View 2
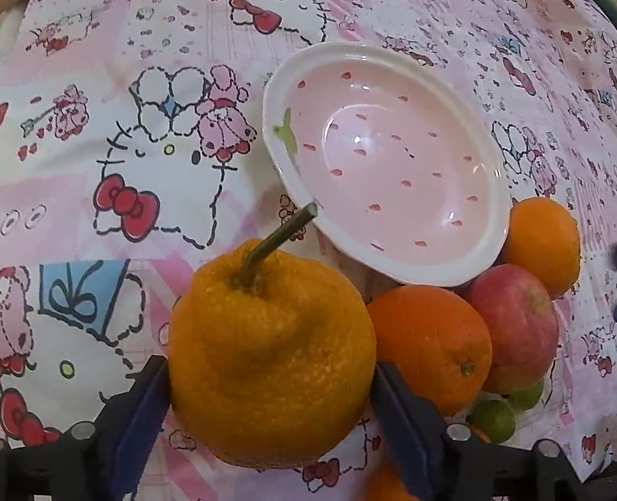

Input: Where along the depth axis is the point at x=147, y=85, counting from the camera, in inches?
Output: 7.6 in.
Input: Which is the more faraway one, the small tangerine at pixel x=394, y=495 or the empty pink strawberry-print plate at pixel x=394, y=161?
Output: The empty pink strawberry-print plate.
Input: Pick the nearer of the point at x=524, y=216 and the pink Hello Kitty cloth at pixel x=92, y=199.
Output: The pink Hello Kitty cloth at pixel x=92, y=199.
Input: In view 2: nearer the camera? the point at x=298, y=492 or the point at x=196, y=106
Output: The point at x=298, y=492.
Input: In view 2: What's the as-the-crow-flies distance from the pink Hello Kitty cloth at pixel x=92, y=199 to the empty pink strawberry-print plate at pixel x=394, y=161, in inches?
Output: 8.0 in.
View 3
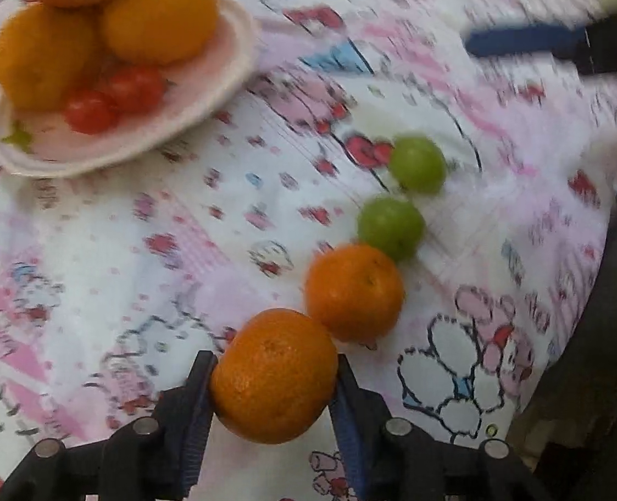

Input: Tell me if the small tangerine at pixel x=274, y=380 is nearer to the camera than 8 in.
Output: Yes.
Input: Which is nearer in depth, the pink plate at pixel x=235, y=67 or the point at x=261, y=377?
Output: The point at x=261, y=377.
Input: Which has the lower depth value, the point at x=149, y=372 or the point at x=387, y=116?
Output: The point at x=149, y=372.
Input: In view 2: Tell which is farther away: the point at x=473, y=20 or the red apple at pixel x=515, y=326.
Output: The point at x=473, y=20.
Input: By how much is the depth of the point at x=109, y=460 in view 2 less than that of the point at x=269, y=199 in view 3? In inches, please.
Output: 4.7 in.
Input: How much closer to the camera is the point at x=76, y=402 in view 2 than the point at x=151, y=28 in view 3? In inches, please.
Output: 1.0 in.
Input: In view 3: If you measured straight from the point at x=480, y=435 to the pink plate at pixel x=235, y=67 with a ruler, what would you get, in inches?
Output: 9.7 in.
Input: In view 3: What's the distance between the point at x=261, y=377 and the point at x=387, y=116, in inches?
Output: 6.9 in.
